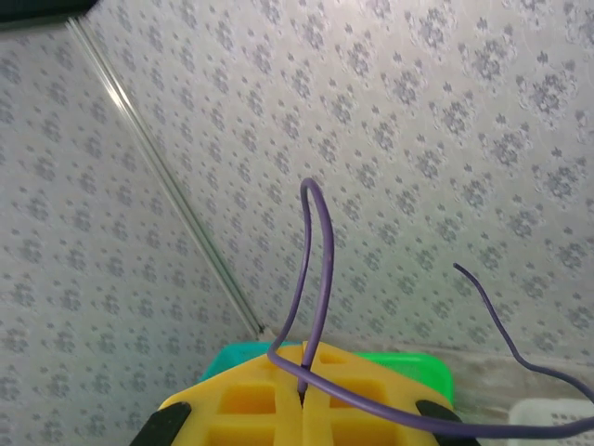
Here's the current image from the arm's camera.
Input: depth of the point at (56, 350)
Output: 29 inches
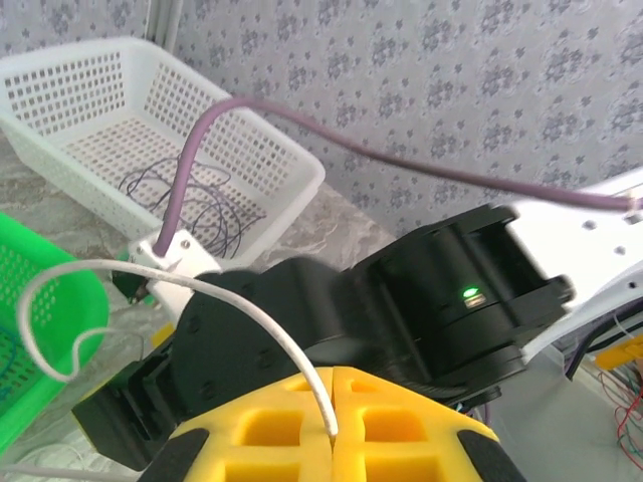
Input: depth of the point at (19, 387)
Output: 13 inches
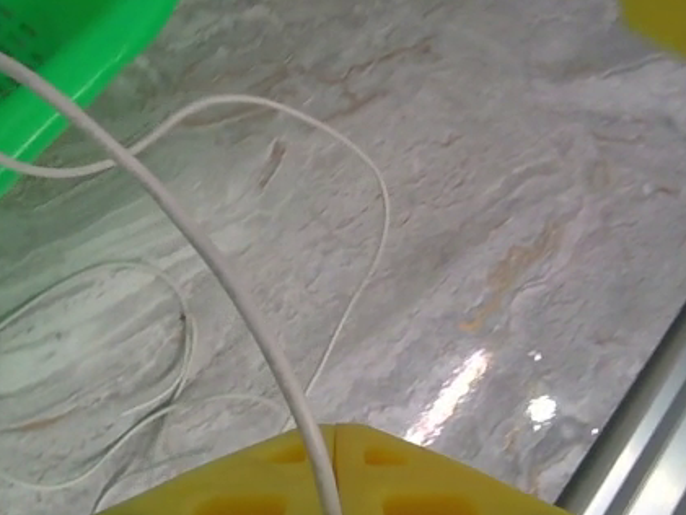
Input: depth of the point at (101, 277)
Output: 10 inches
